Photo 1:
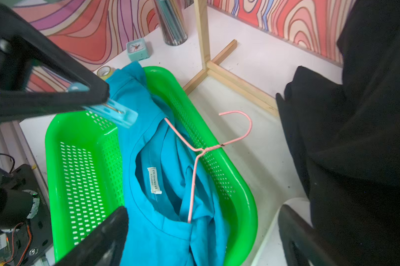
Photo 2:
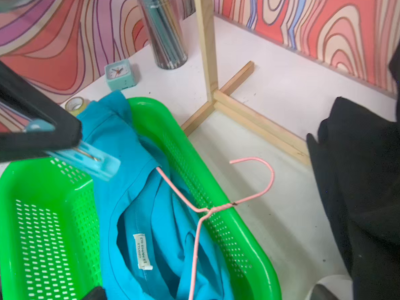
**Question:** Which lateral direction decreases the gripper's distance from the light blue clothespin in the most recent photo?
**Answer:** left

